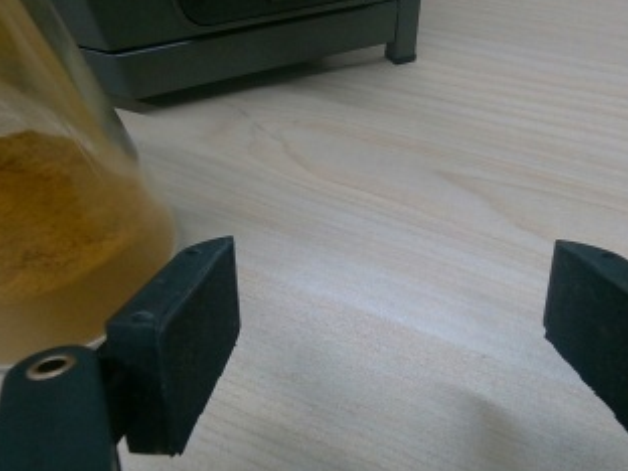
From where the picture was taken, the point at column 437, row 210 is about 0.13 metres away.
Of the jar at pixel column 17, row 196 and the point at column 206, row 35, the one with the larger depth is the point at column 206, row 35.
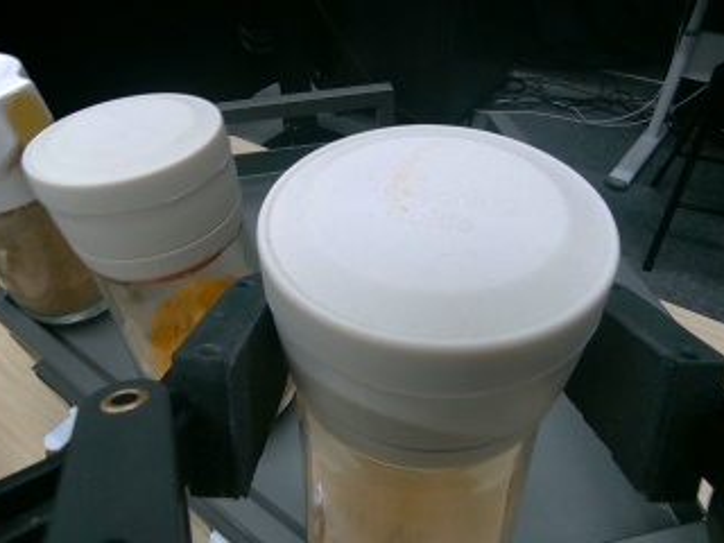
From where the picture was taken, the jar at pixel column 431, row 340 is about 0.06 metres away.
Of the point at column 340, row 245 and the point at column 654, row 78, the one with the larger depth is the point at column 654, row 78.
